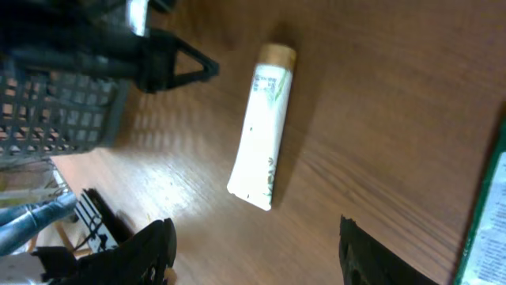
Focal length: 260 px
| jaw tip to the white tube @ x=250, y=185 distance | 25.6 centimeters |
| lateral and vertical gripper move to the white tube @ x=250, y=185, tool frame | 0.2 centimeters to the left / 12.8 centimeters down |
